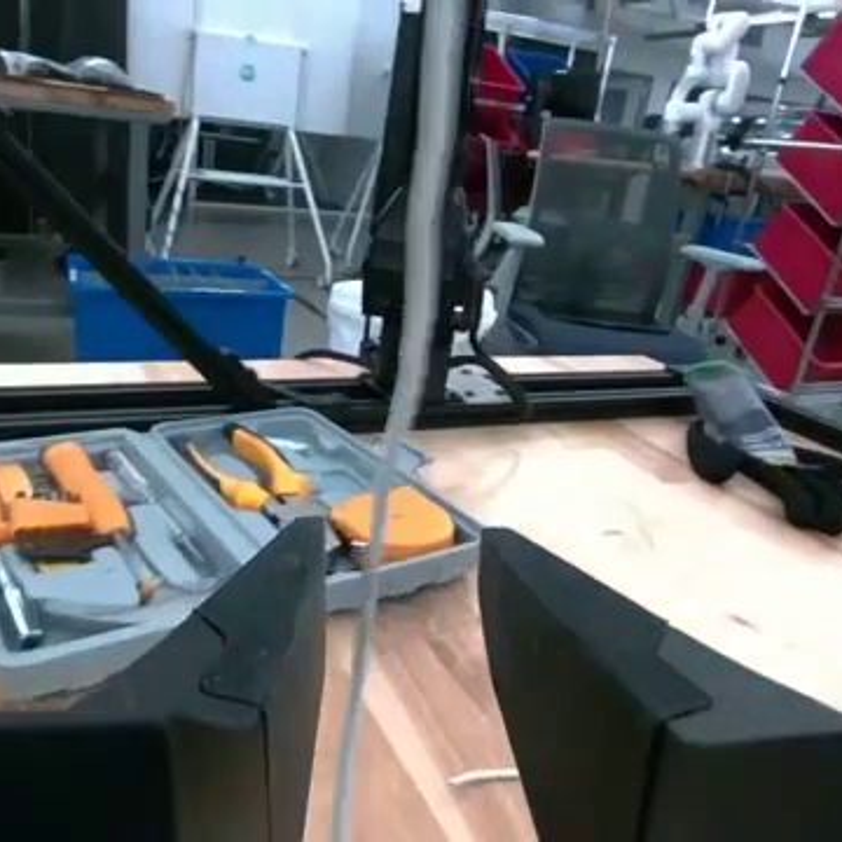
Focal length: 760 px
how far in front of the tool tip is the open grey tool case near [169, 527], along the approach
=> 0.241 m.
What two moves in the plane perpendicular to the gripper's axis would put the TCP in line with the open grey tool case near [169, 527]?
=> Left by 0.094 m, down by 0.126 m.
